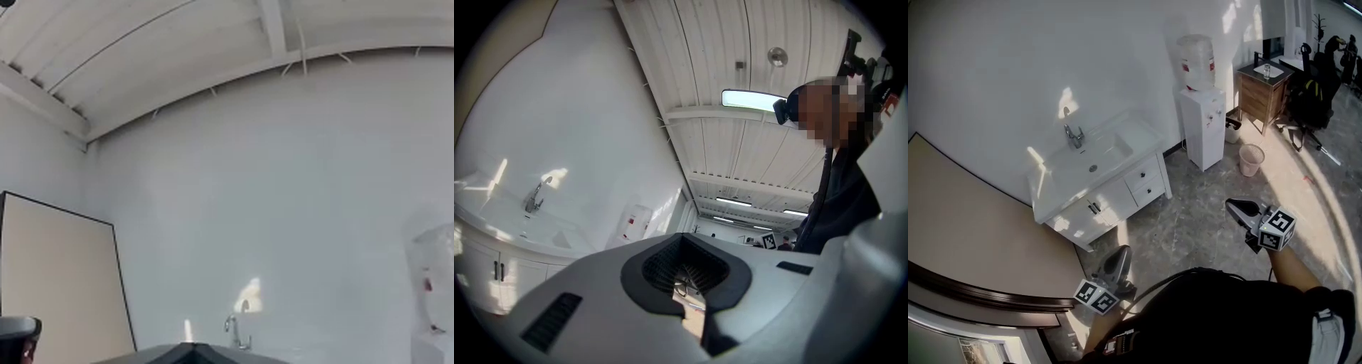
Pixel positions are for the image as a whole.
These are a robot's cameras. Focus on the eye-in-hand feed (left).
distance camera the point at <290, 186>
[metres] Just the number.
1.415
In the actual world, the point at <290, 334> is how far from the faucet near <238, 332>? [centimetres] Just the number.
31.1
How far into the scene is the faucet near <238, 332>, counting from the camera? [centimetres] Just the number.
110.2
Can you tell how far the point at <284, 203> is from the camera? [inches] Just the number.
54.4
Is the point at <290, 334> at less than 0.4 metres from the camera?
no
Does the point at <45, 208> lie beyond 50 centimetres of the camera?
yes
